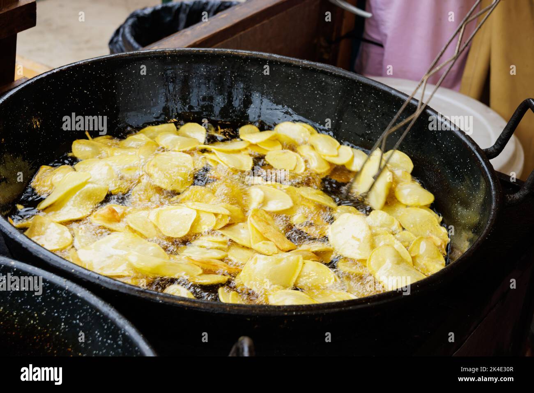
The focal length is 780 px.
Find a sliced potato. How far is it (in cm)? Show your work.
Position in the image: (271, 272)
Endpoints: (239, 278), (302, 266)
Span in pixels = √((302 − 239)² + (278 − 266)²) = 64 px
True span ≈ 6.2 cm
Distance = focal length × true span ÷ span in pixels = 780 × 6.2 ÷ 64 = 75.6 cm
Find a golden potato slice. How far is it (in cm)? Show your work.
Position in the image: (119, 253)
Endpoints: (78, 256), (164, 251)
Span in pixels = √((164 − 78)² + (256 − 251)²) = 86 px
True span ≈ 8.2 cm
Distance = focal length × true span ÷ span in pixels = 780 × 8.2 ÷ 86 = 74.4 cm
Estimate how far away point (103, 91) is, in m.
0.97
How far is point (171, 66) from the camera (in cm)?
100.0
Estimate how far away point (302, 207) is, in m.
0.89
